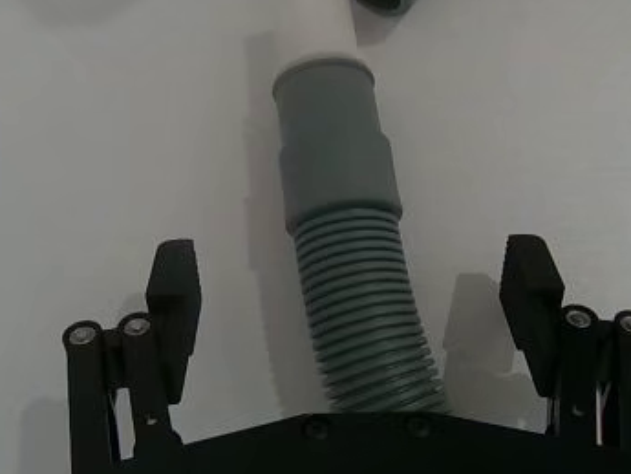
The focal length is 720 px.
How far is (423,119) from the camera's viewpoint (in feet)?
0.640

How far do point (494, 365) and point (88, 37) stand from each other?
0.487 ft

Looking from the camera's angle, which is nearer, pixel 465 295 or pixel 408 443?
pixel 408 443

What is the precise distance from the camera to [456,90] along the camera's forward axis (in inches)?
7.80

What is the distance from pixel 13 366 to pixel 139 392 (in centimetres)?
6.6

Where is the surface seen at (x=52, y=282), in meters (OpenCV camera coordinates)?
(-0.070, 0.012, 0.193)

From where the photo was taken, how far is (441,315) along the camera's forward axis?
0.589 feet

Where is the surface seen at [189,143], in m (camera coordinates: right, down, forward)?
(-0.036, -0.027, 0.204)

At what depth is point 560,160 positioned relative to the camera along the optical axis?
190 millimetres

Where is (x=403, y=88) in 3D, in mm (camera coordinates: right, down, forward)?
(25, -42, 199)

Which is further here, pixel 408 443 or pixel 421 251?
pixel 421 251

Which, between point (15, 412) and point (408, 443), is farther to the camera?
point (15, 412)

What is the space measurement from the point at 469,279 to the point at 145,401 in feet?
0.281

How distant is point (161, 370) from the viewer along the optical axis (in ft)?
0.480

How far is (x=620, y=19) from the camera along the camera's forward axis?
0.691ft

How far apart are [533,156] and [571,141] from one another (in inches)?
0.49

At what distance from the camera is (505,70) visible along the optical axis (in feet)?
0.659

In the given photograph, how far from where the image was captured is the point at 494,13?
20.9cm

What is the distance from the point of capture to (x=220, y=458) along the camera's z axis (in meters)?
0.114

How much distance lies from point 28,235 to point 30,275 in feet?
0.037

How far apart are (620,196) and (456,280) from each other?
51 mm
